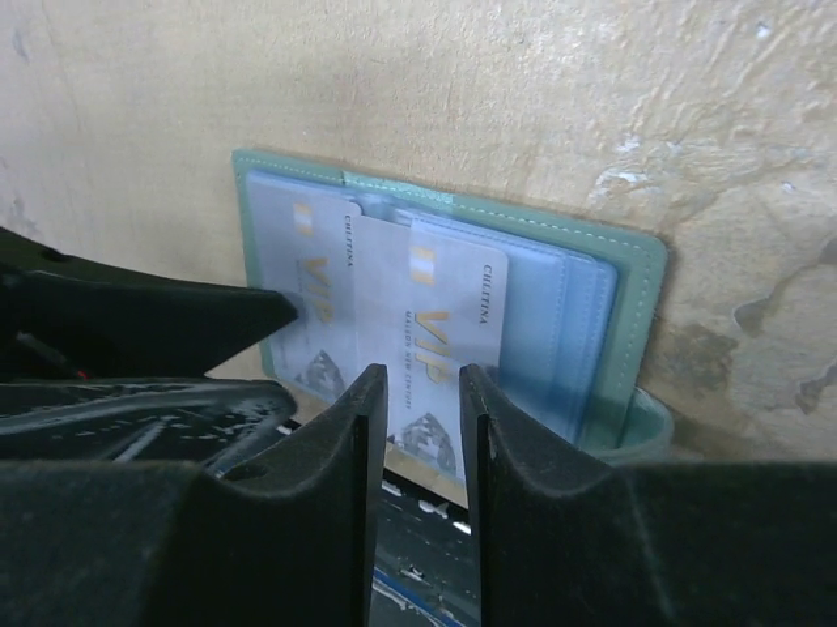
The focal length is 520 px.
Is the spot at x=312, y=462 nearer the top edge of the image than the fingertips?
no
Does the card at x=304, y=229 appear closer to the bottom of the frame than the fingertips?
no
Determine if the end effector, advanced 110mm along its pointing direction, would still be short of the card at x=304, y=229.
no
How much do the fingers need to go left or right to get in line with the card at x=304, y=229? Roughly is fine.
42mm to the left
